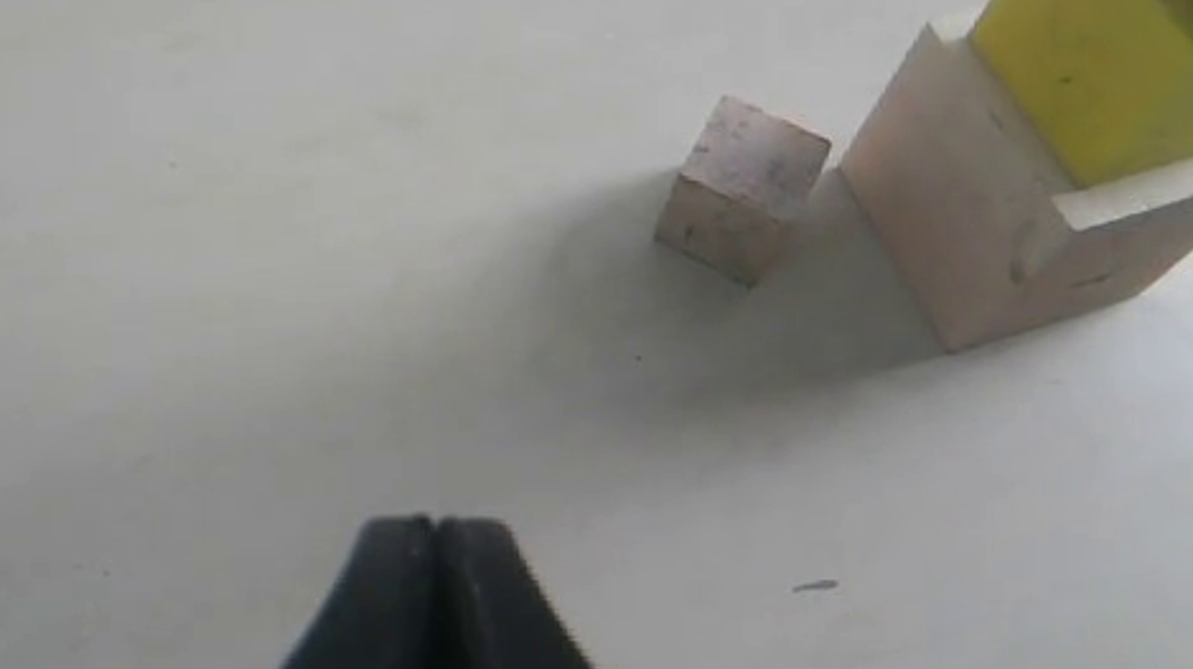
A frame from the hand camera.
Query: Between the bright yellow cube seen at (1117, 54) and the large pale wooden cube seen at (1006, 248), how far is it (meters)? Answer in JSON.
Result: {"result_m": 0.069}
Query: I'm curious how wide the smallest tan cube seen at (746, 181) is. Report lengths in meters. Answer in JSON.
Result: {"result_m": 0.038}
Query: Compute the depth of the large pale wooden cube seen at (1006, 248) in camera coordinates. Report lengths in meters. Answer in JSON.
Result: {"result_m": 0.379}
